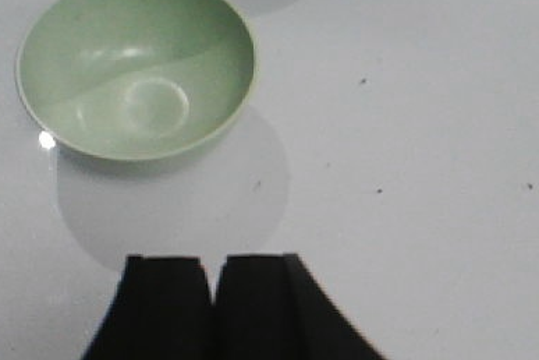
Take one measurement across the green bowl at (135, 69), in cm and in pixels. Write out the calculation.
Physical size ~ 13.6 cm
Edge pixels: (17, 67), (255, 67)
Size in the image = 255 - 17 = 238 px
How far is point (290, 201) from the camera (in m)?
0.40
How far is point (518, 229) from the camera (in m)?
0.39
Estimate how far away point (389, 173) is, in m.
0.41
